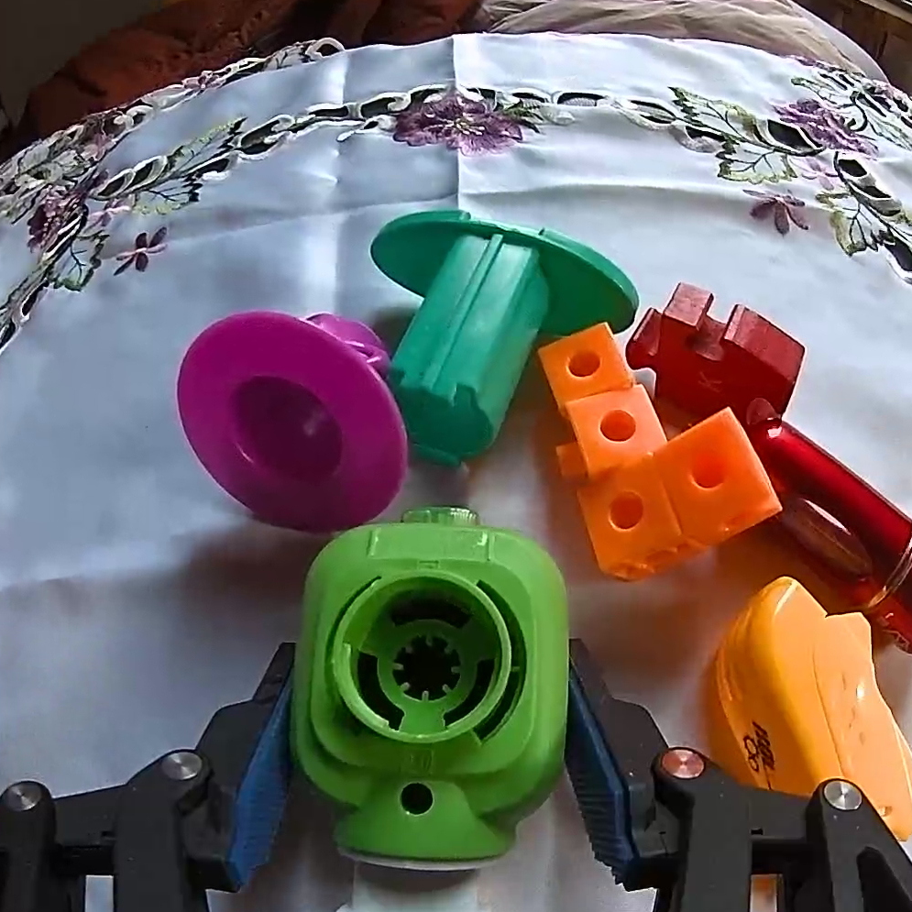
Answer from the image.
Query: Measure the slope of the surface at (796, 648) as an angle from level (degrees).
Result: 6
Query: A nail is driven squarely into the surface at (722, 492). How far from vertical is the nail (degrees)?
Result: 36
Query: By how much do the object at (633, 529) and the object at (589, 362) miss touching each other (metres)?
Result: 0.020
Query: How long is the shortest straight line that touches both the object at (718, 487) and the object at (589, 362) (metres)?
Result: 0.021
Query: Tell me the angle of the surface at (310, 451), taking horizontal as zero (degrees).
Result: 46
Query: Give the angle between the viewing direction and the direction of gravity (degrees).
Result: 30
